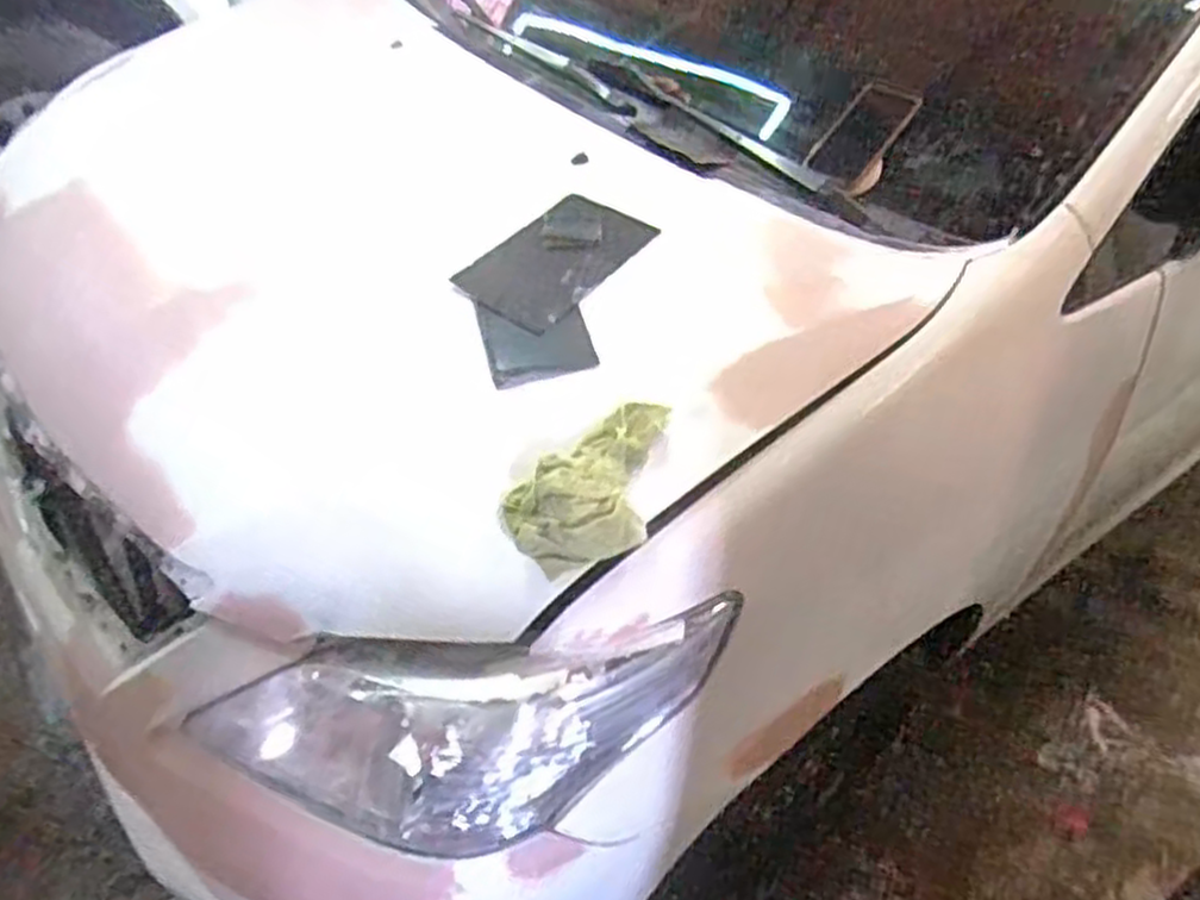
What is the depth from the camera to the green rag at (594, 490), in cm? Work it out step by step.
Edge pixels: (500, 523), (670, 413)
Real span across the line of sight: about 19.4 cm
Span in the image = sqrt((670 - 500)^2 + (523 - 413)^2) = 202 px
Focal length: about 900 px
Distance = focal length * real span / span in the image = 900 * 19.4 / 202 = 86.4 cm
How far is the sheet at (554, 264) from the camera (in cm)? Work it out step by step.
Edge pixels: (450, 278), (659, 230)
Real span across the line of sight: about 25.6 cm
Span in the image = sqrt((659 - 450)^2 + (278 - 230)^2) = 214 px
Distance = focal length * real span / span in the image = 900 * 25.6 / 214 = 107.7 cm
